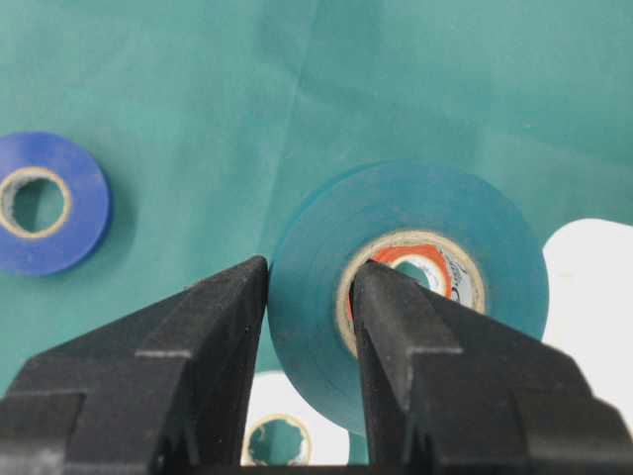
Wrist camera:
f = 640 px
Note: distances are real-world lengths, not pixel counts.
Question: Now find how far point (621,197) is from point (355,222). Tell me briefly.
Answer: About 28.9 centimeters, straight-line.

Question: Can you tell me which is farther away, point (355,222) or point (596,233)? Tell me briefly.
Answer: Point (596,233) is more distant.

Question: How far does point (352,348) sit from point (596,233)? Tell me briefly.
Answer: Roughly 22.9 centimeters.

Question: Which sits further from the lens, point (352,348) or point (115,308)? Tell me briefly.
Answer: Point (115,308) is the more distant one.

